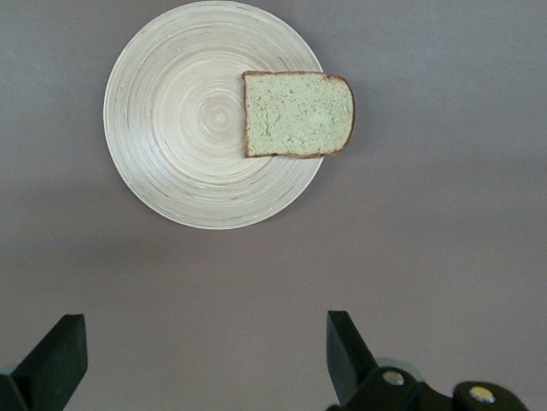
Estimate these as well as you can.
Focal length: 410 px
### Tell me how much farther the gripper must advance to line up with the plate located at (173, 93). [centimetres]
About 40.7 centimeters

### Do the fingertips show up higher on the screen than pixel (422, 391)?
Yes

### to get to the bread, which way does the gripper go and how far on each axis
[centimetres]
Right 9.4 centimeters, up 9.7 centimeters and forward 36.9 centimeters

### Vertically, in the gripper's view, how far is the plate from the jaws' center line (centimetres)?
Up 12.8 centimeters

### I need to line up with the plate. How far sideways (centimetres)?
Left 7.3 centimeters

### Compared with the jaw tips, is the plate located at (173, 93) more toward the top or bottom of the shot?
Top

